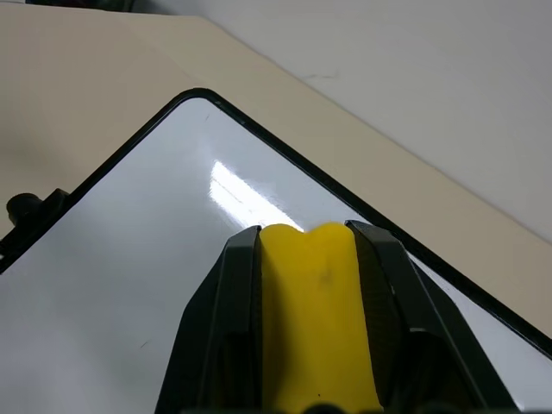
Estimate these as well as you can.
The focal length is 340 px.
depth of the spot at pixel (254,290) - 7.3 centimeters
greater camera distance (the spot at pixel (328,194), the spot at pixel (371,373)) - the spot at pixel (328,194)
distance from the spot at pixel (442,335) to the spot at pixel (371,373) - 2.5 centimeters
